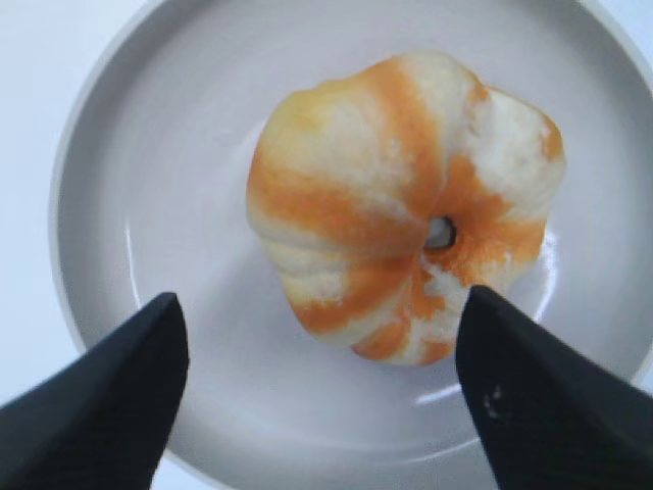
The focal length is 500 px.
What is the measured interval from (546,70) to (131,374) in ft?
0.554

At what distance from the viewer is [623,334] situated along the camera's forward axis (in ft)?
0.634

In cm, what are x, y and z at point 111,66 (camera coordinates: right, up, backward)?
(-8.1, 6.0, -18.9)

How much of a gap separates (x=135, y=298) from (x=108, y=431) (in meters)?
0.141

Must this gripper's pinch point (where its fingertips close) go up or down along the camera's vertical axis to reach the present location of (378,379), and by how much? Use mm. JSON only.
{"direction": "down", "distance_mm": 36}

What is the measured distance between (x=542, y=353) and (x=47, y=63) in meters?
0.201

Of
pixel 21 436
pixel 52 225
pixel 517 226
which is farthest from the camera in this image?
pixel 52 225

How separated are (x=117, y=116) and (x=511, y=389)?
173 mm

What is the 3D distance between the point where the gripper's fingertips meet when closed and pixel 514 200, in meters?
0.081

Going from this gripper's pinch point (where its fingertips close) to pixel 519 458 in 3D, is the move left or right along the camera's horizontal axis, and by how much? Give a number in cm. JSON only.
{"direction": "right", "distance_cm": 3.5}

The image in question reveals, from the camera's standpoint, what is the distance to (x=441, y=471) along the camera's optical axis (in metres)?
0.204

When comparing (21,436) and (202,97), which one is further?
(202,97)

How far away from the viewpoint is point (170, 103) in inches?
7.70

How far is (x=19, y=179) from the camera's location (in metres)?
0.209

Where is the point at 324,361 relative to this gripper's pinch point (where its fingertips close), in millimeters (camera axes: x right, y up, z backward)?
(0, -30, -83)

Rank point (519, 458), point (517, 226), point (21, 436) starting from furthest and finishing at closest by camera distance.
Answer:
point (517, 226)
point (519, 458)
point (21, 436)

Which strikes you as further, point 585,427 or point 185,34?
point 185,34

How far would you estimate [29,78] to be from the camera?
0.648ft

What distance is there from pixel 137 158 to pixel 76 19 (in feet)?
0.181

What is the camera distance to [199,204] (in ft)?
0.668

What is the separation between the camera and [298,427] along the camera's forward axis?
206 mm

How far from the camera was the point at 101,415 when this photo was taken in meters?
0.079

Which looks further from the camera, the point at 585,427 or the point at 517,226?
the point at 517,226

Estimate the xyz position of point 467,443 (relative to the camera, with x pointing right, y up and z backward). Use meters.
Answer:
(0.056, -0.088, -0.204)

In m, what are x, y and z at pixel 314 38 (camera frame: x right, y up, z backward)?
(-0.005, 0.070, -0.186)

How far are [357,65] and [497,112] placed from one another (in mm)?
57

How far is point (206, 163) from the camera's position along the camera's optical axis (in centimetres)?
20.0
